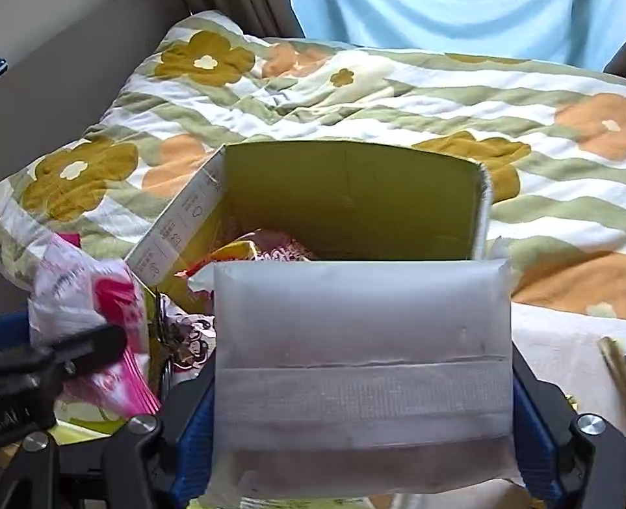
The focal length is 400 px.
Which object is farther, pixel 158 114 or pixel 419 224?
pixel 158 114

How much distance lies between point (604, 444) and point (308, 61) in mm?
1280

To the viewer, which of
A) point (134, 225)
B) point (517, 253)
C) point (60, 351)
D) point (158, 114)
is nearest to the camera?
point (60, 351)

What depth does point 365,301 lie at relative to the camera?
9.4 centimetres

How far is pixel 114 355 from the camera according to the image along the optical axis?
0.526 feet

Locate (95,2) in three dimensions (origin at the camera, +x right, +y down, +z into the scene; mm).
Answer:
(-801, -856, 1035)

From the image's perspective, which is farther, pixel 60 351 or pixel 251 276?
pixel 60 351

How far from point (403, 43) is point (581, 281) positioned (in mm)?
1198

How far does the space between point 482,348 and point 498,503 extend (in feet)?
0.77

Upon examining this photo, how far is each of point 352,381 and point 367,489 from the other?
3.1cm

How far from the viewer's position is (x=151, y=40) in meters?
1.20

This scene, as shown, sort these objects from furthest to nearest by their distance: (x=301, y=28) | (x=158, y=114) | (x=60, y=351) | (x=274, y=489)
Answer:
(x=301, y=28) → (x=158, y=114) → (x=60, y=351) → (x=274, y=489)

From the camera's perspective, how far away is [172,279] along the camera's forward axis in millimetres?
343

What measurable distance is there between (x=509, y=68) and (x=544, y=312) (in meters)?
0.87

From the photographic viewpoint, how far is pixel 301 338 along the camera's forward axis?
0.09m

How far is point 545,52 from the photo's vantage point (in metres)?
1.12

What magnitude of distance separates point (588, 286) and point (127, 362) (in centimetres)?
61.4

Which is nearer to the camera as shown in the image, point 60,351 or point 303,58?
point 60,351

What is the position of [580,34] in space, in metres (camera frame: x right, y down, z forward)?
(0.917, -0.777, 1.004)

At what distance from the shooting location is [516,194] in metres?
0.66

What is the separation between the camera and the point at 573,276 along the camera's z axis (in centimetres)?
52.8

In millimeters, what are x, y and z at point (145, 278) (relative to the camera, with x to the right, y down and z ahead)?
(-143, 21, 317)

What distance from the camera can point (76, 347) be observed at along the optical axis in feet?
0.47
